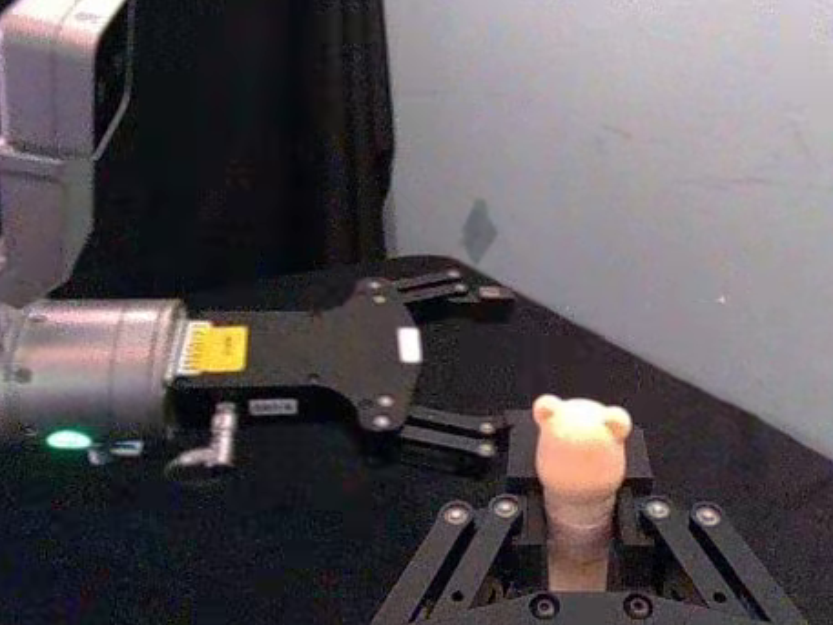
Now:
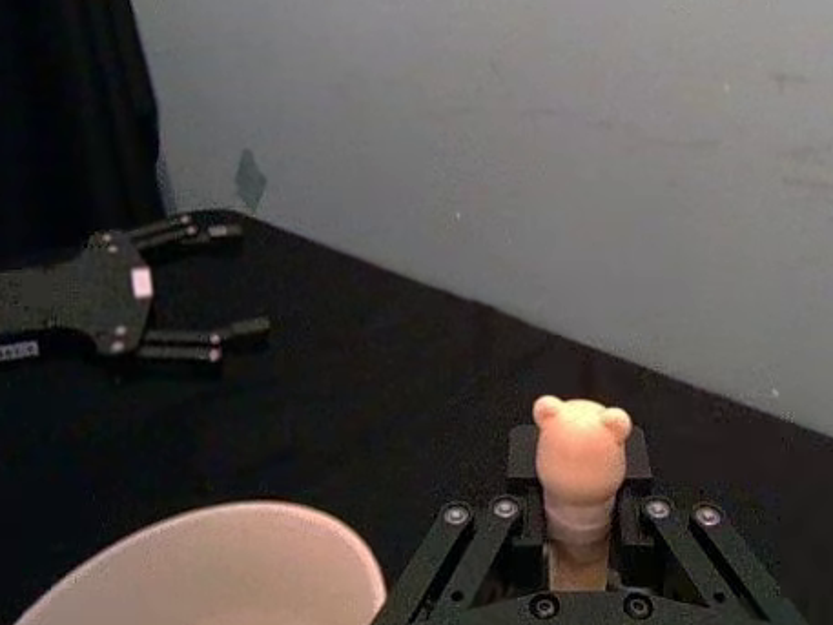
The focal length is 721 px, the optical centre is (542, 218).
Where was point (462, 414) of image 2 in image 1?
hidden
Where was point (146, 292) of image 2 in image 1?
[414, 358]
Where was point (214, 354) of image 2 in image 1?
[484, 447]
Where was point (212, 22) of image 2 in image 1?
[465, 67]
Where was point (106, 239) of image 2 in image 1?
[373, 287]
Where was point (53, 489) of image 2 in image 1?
[275, 559]
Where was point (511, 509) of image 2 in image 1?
on the gripper
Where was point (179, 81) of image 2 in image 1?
[422, 123]
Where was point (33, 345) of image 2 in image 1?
[292, 403]
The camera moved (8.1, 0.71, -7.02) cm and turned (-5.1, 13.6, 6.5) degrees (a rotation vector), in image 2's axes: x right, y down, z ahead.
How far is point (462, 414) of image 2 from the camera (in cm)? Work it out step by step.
Same point in image 1: hidden, so can't triangulate
Depth by eye ≈ 48.0 cm
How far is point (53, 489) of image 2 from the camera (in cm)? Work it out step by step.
Same point in image 1: (275, 559)
Lens distortion: small
Without the rotation = (275, 559) rotated by (5.1, -13.6, -6.5) degrees = (117, 558)
Shift in y = 558 - 489 = 69 px
Pixels from centre = 558 - 218 = 340 px
Depth = (focal length · move down - pixels from centre · move ahead) / shift = (721 · 0.71 - 340 · (-7.02)) / 69 = (511.91 - (-2386.8)) / 69 = 2898.71 / 69 = 42.0 cm
